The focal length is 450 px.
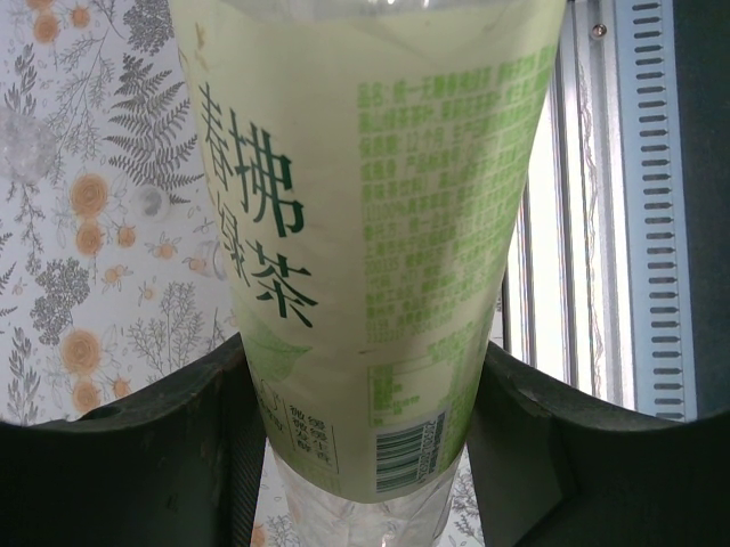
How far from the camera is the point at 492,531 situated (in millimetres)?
102

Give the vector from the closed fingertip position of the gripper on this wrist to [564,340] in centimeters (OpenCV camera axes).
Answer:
(15.4, 3.1, 19.0)

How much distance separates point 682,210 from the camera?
1.076 ft

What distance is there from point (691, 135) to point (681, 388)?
187 millimetres

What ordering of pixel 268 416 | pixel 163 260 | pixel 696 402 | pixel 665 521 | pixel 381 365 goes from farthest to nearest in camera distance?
pixel 163 260 → pixel 696 402 → pixel 268 416 → pixel 381 365 → pixel 665 521

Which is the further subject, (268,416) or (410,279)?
(268,416)

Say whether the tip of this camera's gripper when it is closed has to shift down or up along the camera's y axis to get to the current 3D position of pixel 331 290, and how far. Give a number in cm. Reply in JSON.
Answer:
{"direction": "up", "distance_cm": 1.7}

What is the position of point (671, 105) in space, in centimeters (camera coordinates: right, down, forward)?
(23.3, -12.7, 33.2)

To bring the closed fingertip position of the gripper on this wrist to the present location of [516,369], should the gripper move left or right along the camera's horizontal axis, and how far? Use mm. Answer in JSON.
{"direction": "right", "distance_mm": 33}

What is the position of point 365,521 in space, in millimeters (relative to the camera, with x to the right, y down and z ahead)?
(1, 62, 111)

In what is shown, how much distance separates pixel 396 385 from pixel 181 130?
0.399 metres

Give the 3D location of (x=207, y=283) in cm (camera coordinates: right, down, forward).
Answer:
(-13.6, 0.8, 39.4)

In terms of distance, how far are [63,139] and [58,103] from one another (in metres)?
0.037

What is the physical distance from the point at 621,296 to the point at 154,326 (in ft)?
1.275

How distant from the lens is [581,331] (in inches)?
13.29

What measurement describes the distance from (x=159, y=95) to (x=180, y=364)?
24.7cm

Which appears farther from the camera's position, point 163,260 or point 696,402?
point 163,260

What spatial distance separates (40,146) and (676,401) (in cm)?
59.6

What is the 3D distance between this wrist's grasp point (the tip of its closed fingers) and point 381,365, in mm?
79

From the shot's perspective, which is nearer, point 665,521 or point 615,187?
point 665,521

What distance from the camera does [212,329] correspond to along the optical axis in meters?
0.391

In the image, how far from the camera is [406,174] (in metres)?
0.051

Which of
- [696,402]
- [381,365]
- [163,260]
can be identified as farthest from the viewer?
[163,260]

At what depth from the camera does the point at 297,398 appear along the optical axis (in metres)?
0.082

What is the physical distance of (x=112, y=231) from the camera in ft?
1.353

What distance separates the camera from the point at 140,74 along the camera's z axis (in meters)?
0.414

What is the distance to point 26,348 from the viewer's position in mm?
424
